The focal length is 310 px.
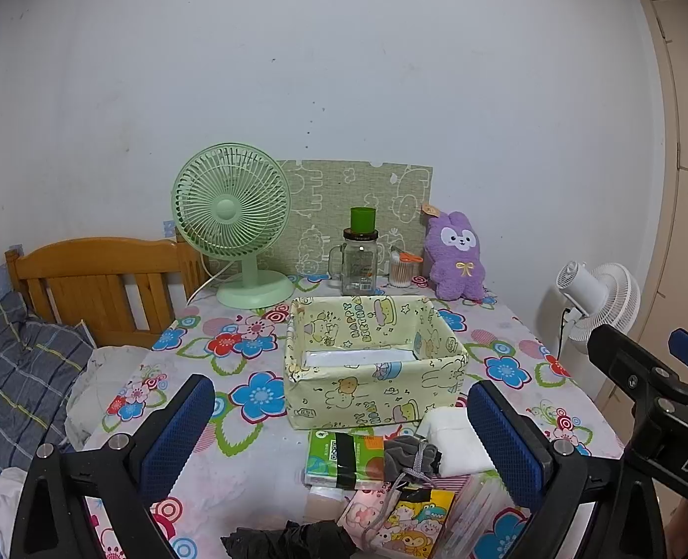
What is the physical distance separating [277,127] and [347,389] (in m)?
0.60

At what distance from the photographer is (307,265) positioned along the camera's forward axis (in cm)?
76.5

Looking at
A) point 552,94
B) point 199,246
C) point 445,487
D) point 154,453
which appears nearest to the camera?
point 154,453

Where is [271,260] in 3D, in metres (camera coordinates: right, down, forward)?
(-0.182, -0.049, 0.755)

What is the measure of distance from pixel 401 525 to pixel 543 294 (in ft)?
2.96

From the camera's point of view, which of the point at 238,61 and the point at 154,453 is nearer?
the point at 154,453

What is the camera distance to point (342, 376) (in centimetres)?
27.9

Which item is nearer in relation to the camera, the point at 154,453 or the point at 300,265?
the point at 154,453

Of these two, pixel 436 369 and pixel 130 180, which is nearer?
pixel 436 369

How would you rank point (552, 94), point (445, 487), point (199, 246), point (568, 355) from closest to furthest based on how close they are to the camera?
point (445, 487)
point (199, 246)
point (552, 94)
point (568, 355)

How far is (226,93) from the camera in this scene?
58.8cm

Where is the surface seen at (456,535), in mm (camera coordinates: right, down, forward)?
(100, 222, 183)

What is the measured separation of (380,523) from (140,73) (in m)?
1.00

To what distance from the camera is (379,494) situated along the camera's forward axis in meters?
0.23

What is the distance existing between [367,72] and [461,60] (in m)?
0.25

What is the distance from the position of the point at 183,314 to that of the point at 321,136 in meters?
0.49

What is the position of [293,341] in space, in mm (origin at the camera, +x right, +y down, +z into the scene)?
(-56, 69, 329)

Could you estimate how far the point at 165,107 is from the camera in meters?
0.58

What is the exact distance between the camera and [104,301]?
72.8cm

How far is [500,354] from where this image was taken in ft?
1.50

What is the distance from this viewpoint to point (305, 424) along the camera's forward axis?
1.017ft

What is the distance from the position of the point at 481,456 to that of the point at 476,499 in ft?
0.16

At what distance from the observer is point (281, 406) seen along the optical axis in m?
0.35
